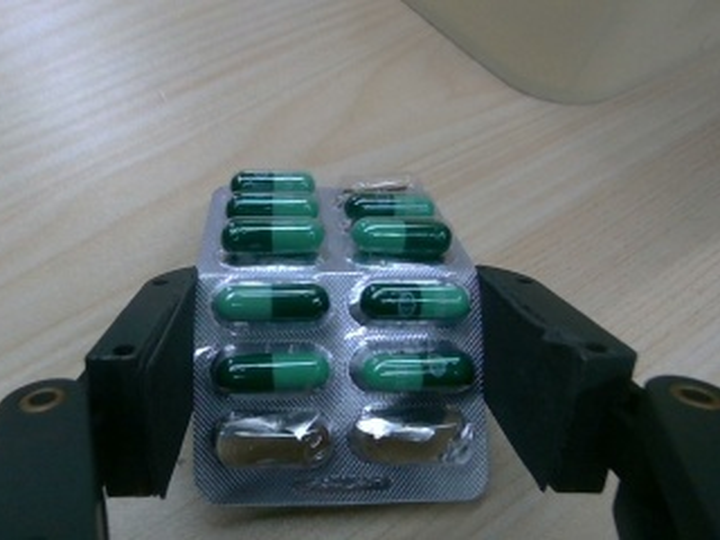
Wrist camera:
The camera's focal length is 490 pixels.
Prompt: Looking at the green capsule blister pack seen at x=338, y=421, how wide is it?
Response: ~2.0 inches.

